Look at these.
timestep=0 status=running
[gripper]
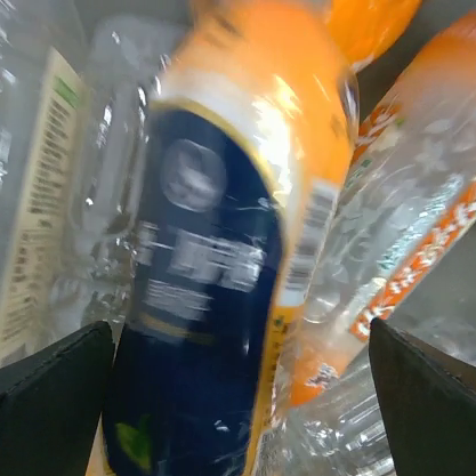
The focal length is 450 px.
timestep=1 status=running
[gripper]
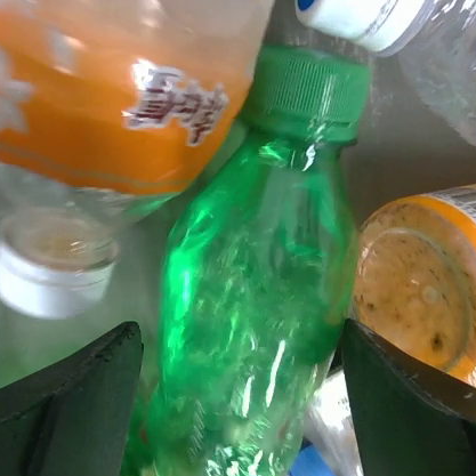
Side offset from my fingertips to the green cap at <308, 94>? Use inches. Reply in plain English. Taken left-right from the claw, the green cap at <308, 94> is located 0.6 inches to the right.
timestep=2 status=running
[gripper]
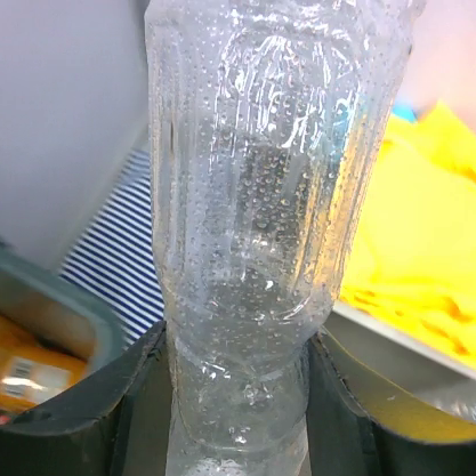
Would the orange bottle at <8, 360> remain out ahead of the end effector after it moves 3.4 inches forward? Yes
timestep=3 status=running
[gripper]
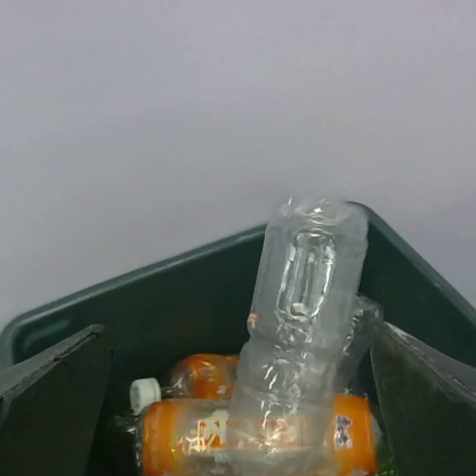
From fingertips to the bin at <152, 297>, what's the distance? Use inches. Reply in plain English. The bin at <152, 297> sits 8.7 inches from the gripper's fingertips.
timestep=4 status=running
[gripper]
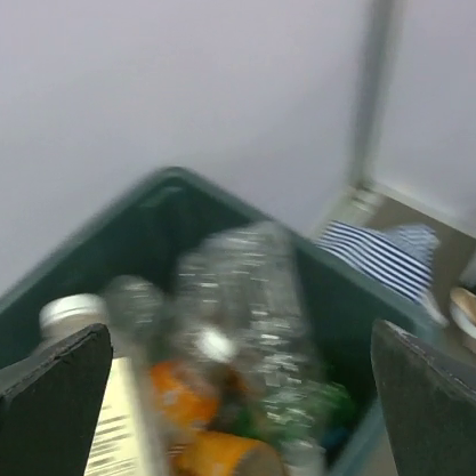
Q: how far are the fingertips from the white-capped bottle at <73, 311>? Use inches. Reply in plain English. The gap from the gripper tips to the white-capped bottle at <73, 311> is around 8.3 inches.
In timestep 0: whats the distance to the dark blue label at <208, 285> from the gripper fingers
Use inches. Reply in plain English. The dark blue label at <208, 285> sits 1.6 inches from the gripper's fingertips.
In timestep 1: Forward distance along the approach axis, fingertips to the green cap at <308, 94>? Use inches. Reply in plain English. The remaining forward travel before the fingers are even with the green cap at <308, 94> is 0.6 inches.
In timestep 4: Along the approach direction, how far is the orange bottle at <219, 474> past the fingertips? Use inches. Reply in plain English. Projected onto the approach axis, the distance from the fingertips to the orange bottle at <219, 474> comes to 0.6 inches.
